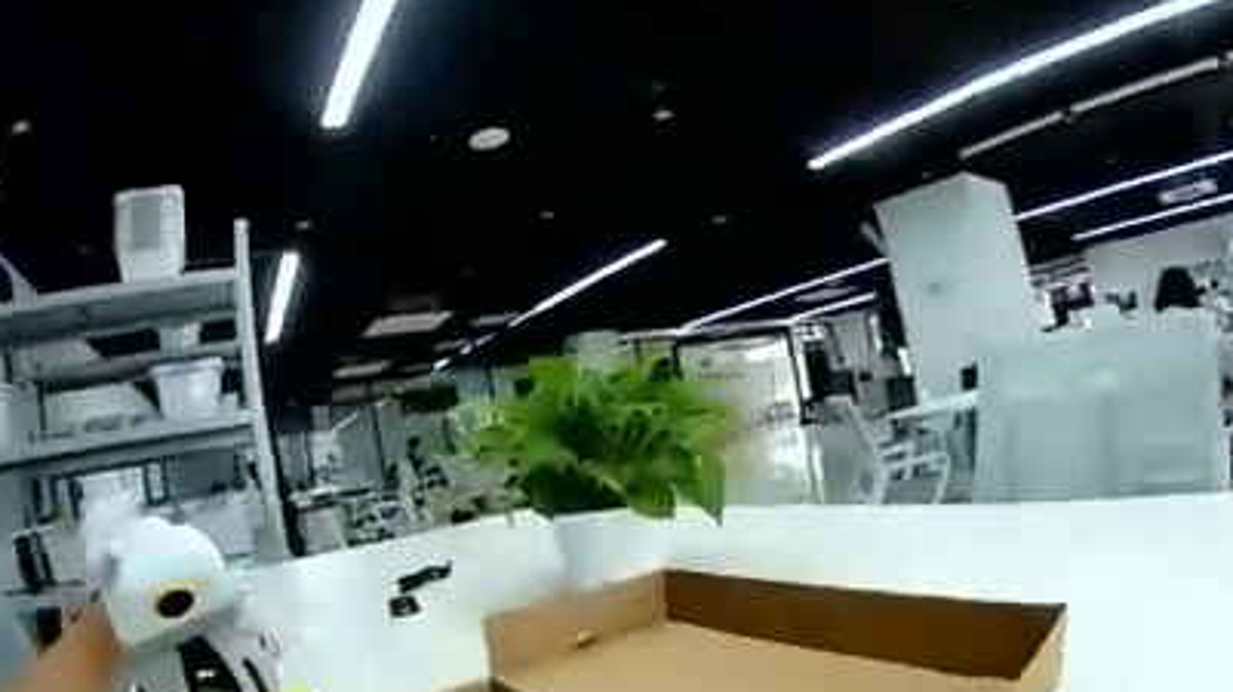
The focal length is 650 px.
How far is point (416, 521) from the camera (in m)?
5.399
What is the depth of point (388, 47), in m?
2.432
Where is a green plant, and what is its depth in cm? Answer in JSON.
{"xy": [598, 438], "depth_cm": 79.2}
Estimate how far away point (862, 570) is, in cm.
72.7
